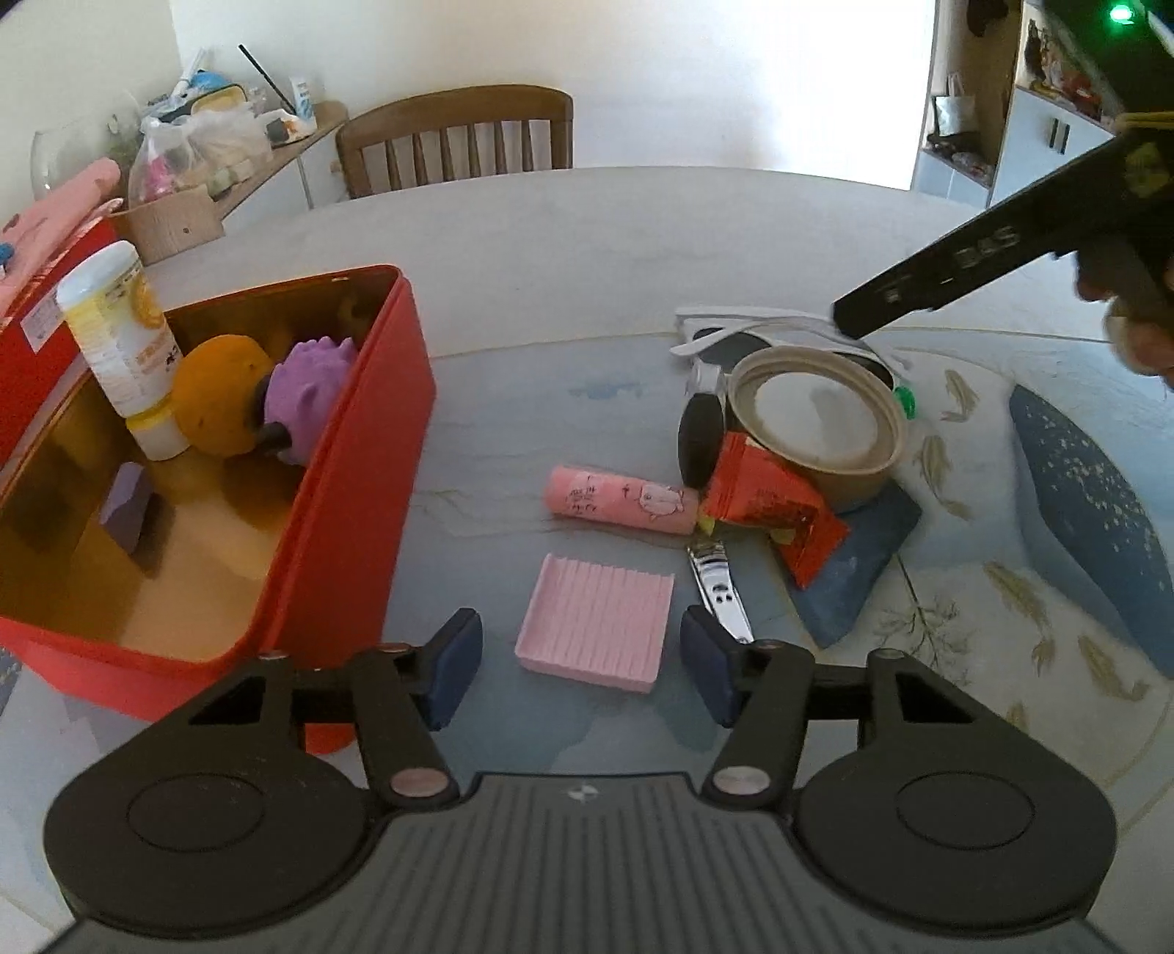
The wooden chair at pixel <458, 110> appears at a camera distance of 83 centimetres.
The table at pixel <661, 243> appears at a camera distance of 35 centimetres.
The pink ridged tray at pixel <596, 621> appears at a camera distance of 16 centimetres.
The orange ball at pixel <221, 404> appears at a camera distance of 19 centimetres.
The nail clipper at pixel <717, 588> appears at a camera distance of 17 centimetres.
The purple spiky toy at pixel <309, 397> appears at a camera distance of 18 centimetres.
